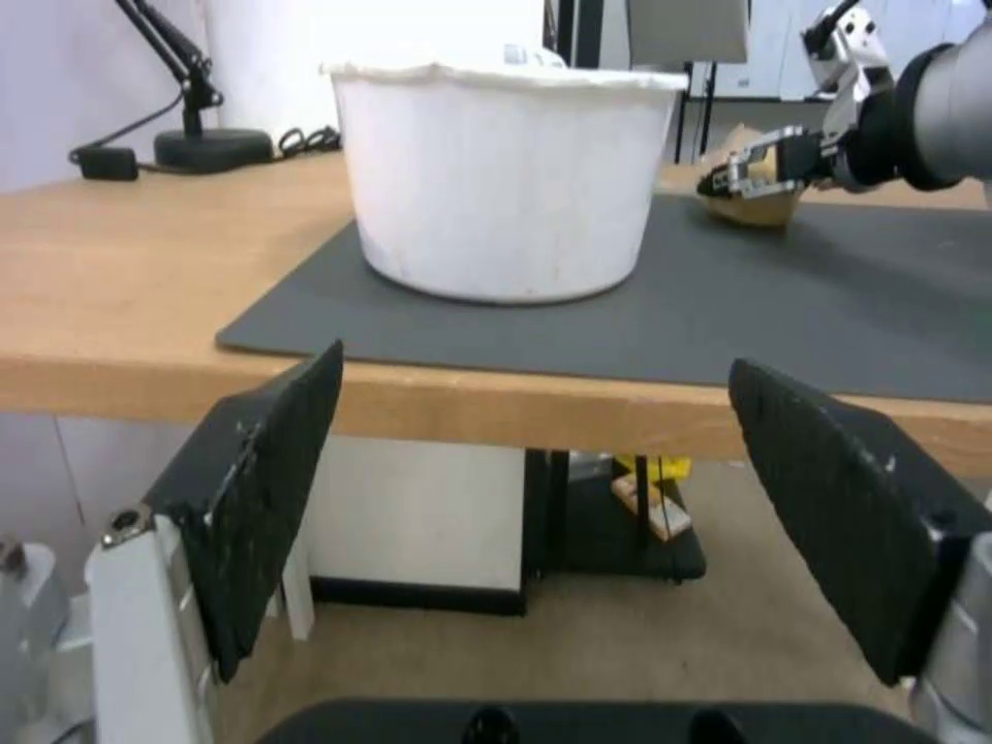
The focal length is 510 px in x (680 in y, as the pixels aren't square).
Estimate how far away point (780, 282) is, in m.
0.36
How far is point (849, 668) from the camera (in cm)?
105.1
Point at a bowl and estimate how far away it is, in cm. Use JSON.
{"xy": [497, 176], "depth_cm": 26.6}
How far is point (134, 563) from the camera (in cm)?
7.0
